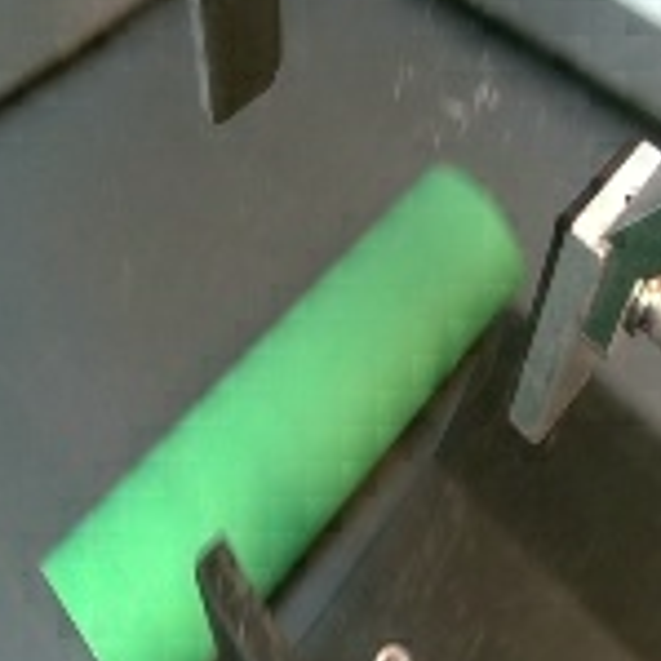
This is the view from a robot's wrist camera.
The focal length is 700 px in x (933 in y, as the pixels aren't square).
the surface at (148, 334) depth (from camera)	23 centimetres.
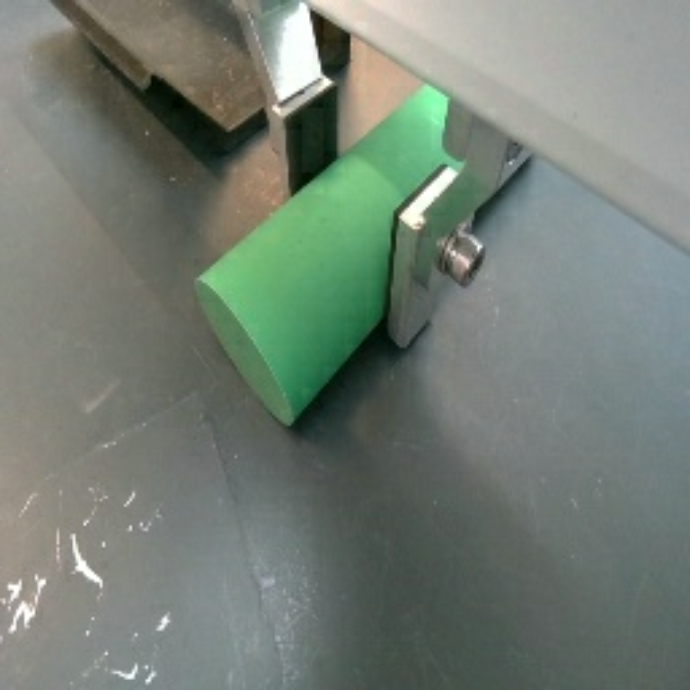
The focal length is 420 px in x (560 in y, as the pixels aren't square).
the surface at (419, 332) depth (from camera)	14 centimetres.
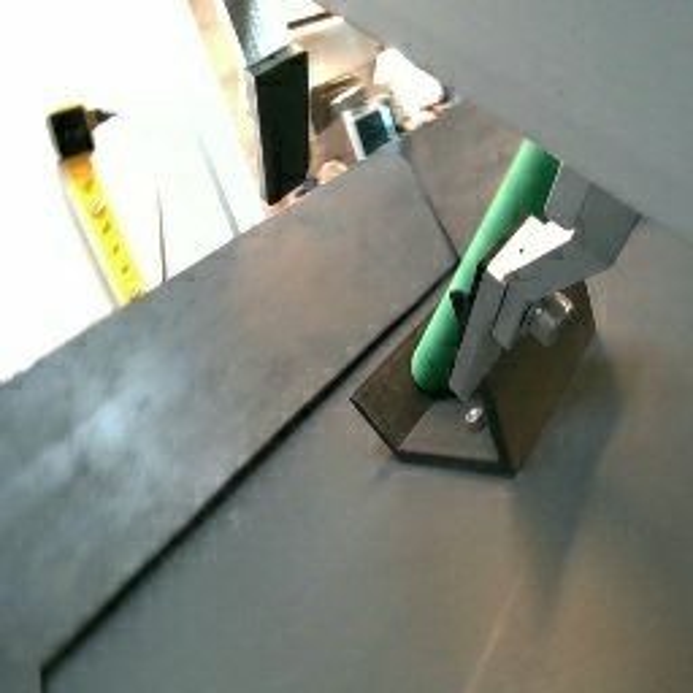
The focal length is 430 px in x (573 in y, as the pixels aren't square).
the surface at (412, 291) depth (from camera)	51 centimetres.
